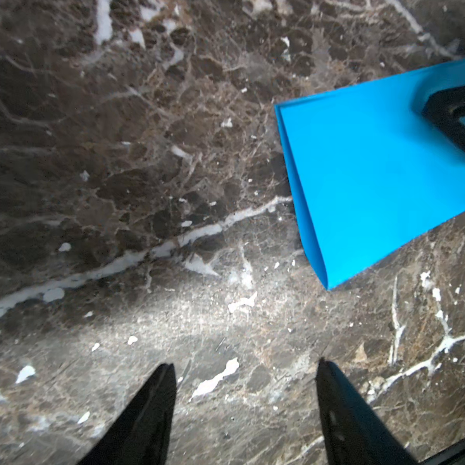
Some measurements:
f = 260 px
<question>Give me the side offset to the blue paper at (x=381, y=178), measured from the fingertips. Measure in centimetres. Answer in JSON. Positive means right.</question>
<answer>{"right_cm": 9.5}</answer>
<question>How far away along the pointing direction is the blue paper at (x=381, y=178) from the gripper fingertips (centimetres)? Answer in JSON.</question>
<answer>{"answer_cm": 10.9}</answer>
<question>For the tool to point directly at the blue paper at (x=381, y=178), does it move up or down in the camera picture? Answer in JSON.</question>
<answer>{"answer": "up"}</answer>
